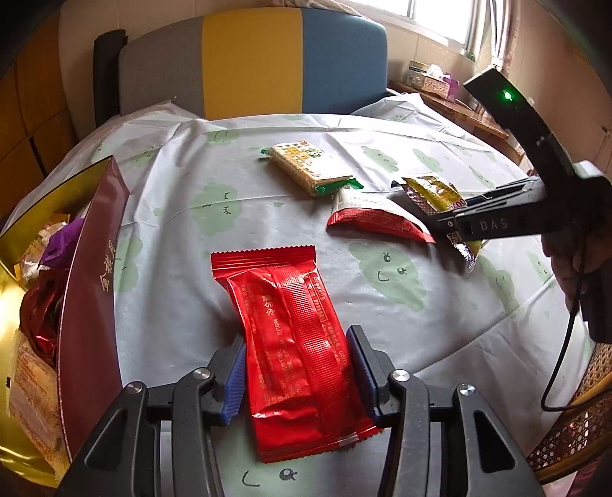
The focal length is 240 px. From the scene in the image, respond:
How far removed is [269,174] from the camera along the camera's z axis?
0.221m

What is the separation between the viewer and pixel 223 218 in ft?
0.581

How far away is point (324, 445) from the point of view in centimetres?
8.4

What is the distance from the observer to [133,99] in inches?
22.05

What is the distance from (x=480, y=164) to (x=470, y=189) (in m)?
0.170

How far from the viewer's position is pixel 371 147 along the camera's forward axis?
29.1 centimetres

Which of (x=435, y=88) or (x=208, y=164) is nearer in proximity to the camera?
(x=208, y=164)

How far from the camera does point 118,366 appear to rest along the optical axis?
0.101 meters

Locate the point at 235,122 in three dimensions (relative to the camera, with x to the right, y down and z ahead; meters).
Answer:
(-0.104, -0.231, 0.315)

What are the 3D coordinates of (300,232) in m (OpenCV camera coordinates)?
(0.000, -0.026, 0.174)

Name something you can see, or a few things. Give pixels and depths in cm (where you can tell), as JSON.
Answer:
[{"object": "wicker chair", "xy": [574, 420]}, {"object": "cloud-print tablecloth", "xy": [420, 133], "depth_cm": 37.3}, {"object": "yellow packet", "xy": [436, 195], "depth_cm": 18.9}, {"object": "red snack packet", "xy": [283, 306], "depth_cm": 11.3}]

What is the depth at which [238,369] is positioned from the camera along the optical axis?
8.6 centimetres

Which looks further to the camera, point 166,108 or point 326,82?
point 326,82

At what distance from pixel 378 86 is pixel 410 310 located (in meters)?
1.006

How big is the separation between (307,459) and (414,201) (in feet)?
0.731

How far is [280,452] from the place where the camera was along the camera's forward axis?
0.266 feet

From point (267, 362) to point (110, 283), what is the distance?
0.401 ft

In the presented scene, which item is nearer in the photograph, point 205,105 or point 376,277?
point 376,277
